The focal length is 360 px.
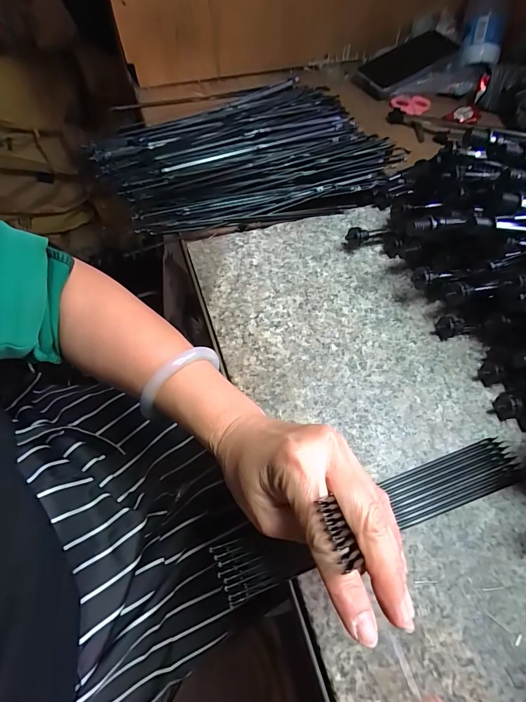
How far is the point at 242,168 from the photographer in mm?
415

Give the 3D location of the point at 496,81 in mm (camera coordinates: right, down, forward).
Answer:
(352, -407, 553)

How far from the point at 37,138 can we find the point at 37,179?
0.17 metres

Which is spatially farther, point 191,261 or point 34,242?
point 191,261

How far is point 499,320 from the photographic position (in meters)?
0.33

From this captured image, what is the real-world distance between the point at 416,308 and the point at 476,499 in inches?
6.99

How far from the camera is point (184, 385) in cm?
24.8

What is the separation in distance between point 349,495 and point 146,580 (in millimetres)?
265

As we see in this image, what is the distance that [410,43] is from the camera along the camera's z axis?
60.7 centimetres

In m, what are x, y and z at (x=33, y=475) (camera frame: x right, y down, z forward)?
(-0.200, 0.108, 0.313)

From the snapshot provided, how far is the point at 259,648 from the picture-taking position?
84.2cm

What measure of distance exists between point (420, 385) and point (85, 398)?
36.5cm

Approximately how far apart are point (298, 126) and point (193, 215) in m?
0.17

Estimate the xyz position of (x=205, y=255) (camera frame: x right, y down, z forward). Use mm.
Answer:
(-60, -100, 380)

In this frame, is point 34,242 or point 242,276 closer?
point 34,242

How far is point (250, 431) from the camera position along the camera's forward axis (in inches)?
8.78

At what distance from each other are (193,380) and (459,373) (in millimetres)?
239

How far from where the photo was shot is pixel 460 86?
579 millimetres

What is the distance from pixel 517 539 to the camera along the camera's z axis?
26.6 centimetres

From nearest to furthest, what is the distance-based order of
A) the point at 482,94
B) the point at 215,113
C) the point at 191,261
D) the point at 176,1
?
the point at 191,261
the point at 215,113
the point at 482,94
the point at 176,1

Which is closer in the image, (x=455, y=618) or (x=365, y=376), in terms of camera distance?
(x=455, y=618)

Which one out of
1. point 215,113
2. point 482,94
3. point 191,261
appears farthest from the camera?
point 482,94

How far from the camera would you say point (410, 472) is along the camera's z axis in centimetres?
28.2
